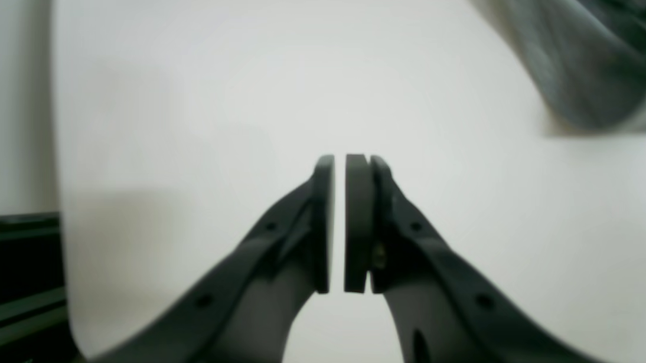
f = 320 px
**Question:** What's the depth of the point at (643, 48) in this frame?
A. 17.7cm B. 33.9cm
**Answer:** A

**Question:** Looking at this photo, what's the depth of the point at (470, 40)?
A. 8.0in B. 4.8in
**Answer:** A

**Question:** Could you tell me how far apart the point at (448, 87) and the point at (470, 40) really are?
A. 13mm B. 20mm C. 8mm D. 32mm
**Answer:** D

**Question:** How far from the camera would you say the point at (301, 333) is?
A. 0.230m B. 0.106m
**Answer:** A

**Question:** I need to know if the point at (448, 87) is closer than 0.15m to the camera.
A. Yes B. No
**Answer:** B

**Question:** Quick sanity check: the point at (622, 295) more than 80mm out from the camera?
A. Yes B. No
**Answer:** A

